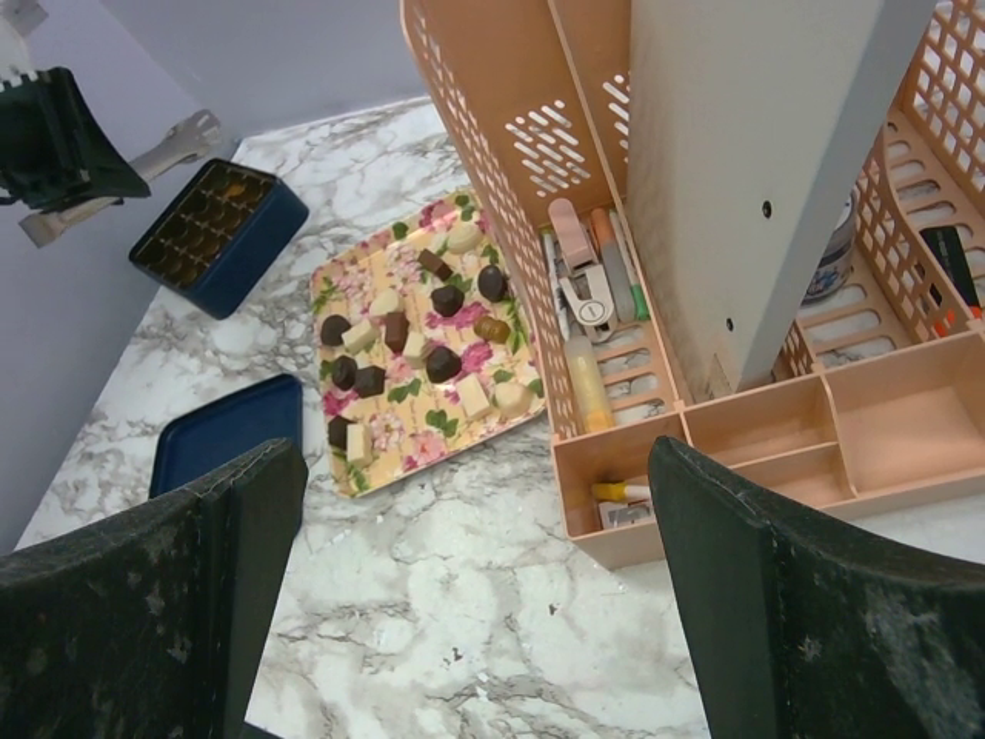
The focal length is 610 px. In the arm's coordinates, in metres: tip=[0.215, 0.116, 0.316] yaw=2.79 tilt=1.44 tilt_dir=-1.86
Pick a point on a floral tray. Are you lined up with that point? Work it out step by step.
Floral tray: at (408, 439)
Where the gripper would land if lowered straight down: (670, 632)
Offset right in the image ≈ -0.202 m
Offset up in the image ≈ 0.172 m
Image right, in the arm's axes = (cos(yaw), sin(yaw)) = (cos(2.79), sin(2.79)) = (-0.939, 0.344)
Image up, in the arm's axes = (-sin(yaw), cos(yaw)) = (-0.344, -0.939)
Move = offset right × image right + offset up × image up = -0.202 × (-0.939, 0.344) + 0.172 × (-0.344, -0.939) = (0.131, -0.231) m
New position = tip + move = (0.215, 0.116) + (0.131, -0.231) = (0.346, -0.115) m
Distance to move = √(0.131² + (-0.231)²) = 0.266 m
Lined up (within 0.02 m)? 0.266 ≥ 0.02, so no
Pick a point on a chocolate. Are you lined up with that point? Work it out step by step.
Chocolate: at (444, 364)
Where the gripper would land if lowered straight down: (670, 632)
Offset right in the image ≈ -0.160 m
Offset up in the image ≈ 0.230 m
Image right, in the arm's axes = (cos(yaw), sin(yaw)) = (cos(2.79), sin(2.79)) = (-0.939, 0.344)
Image up, in the arm's axes = (-sin(yaw), cos(yaw)) = (-0.344, -0.939)
Move = offset right × image right + offset up × image up = -0.160 × (-0.939, 0.344) + 0.230 × (-0.344, -0.939) = (0.071, -0.271) m
New position = tip + move = (0.215, 0.116) + (0.071, -0.271) = (0.286, -0.155) m
Distance to move = √(0.071² + (-0.271)²) = 0.280 m
Lined up (within 0.02 m)? 0.280 ≥ 0.02, so no
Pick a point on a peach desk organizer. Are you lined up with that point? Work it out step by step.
Peach desk organizer: at (739, 416)
Where the gripper would land if lowered straight down: (670, 632)
Offset right in the image ≈ 0.069 m
Offset up in the image ≈ 0.111 m
Image right, in the arm's axes = (cos(yaw), sin(yaw)) = (cos(2.79), sin(2.79)) = (-0.939, 0.344)
Image up, in the arm's axes = (-sin(yaw), cos(yaw)) = (-0.344, -0.939)
Move = offset right × image right + offset up × image up = 0.069 × (-0.939, 0.344) + 0.111 × (-0.344, -0.939) = (-0.103, -0.080) m
New position = tip + move = (0.215, 0.116) + (-0.103, -0.080) = (0.112, 0.036) m
Distance to move = √((-0.103)² + (-0.080)²) = 0.130 m
Lined up (within 0.02 m)? 0.130 ≥ 0.02, so no
